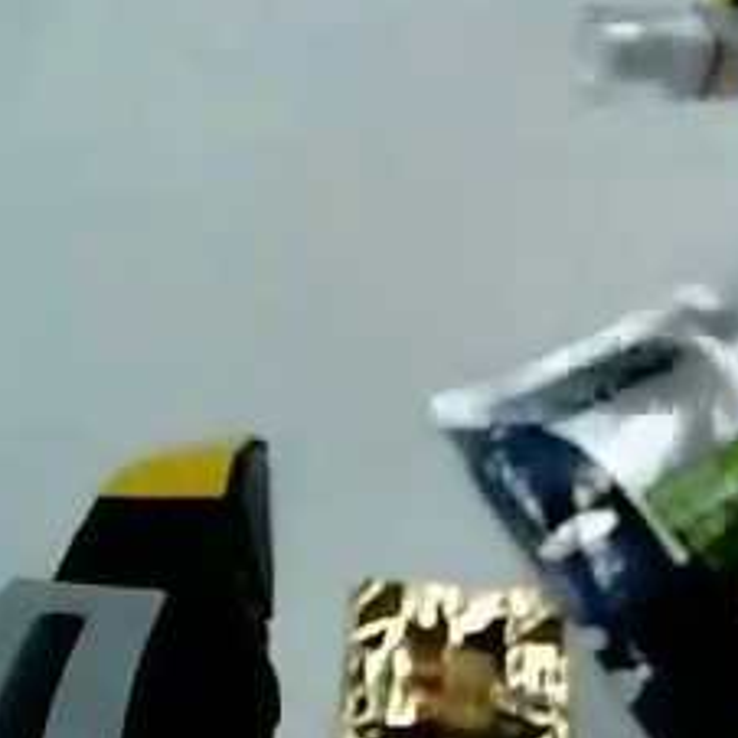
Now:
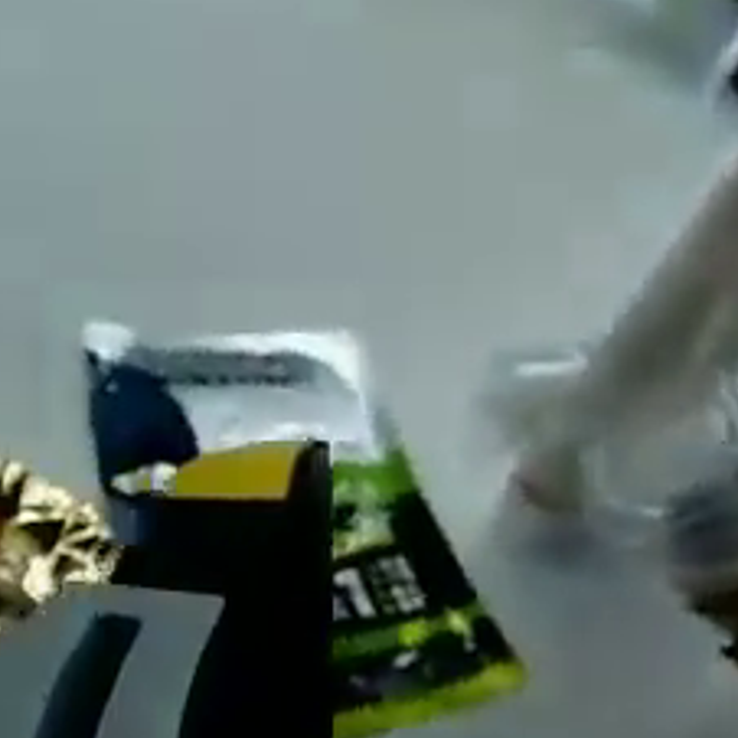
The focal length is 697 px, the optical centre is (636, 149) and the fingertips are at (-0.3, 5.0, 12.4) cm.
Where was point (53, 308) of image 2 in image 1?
[382, 402]
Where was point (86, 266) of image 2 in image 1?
[384, 345]
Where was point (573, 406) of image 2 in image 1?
out of view
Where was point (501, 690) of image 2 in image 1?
out of view
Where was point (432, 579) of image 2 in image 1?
out of view
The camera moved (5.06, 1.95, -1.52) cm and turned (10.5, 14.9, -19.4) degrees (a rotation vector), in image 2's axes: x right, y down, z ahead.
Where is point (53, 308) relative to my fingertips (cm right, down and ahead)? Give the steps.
In image 1: (382, 402)
Lens distortion: too large to triangulate
Depth ≈ 18.4 cm
Right of the camera ≈ -21.5 cm
Down from the camera ≈ 5.9 cm
From the fingertips = (right, down, depth) - fingertips = (-21.5, 5.9, 18.4) - (-0.3, 5.0, 12.4) = (-21.2, 0.9, 6.0) cm
Would closing now pinch that exact spot? no
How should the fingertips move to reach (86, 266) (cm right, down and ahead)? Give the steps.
In image 1: (384, 345)
Lens distortion: too large to triangulate
Depth ≈ 20.9 cm
Right of the camera ≈ -21.8 cm
Down from the camera ≈ 4.6 cm
From the fingertips = (right, down, depth) - fingertips = (-21.8, 4.6, 20.9) - (-0.3, 5.0, 12.4) = (-21.5, -0.4, 8.5) cm
Would closing now pinch that exact spot? no
